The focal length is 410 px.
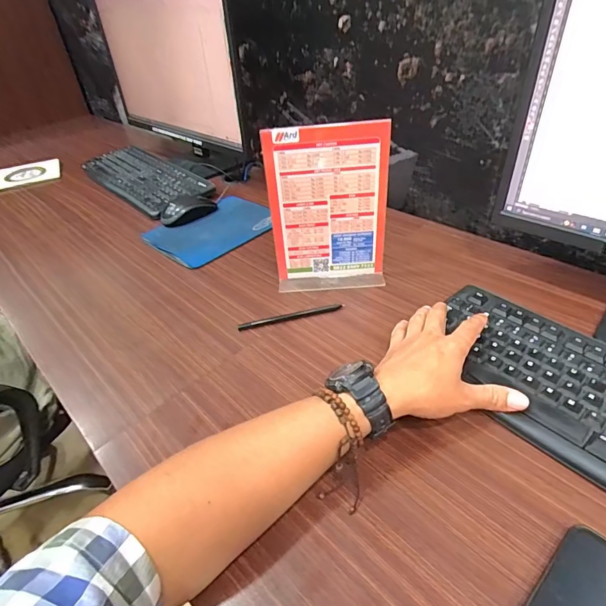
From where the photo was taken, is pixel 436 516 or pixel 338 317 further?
pixel 338 317

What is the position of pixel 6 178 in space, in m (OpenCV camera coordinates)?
(-0.765, -0.322, 1.052)

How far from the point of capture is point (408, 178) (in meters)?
0.732

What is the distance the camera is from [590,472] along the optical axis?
1.090 feet

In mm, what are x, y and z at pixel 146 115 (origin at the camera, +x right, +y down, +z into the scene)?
(-397, -475, 1034)

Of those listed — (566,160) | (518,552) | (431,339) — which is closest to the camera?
(518,552)

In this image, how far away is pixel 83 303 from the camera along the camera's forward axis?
593 mm

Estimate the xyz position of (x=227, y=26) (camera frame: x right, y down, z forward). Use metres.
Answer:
(-0.128, -0.469, 0.690)

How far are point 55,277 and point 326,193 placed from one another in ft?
1.516

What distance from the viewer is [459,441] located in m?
0.373

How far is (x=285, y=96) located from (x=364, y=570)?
84.9cm

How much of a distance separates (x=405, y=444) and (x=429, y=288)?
0.258 meters

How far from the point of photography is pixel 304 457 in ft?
1.012

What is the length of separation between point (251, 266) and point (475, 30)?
0.449m

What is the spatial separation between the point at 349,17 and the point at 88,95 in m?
1.426

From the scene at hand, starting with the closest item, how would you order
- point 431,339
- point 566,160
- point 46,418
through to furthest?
point 431,339
point 566,160
point 46,418

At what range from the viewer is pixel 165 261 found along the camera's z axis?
66.8cm

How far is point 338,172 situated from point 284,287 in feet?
0.579

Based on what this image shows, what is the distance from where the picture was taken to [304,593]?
0.291m

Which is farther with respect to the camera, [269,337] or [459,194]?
[459,194]

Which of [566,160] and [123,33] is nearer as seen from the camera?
[566,160]

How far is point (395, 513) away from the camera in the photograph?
0.328 m

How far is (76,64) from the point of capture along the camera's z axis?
156.8 cm
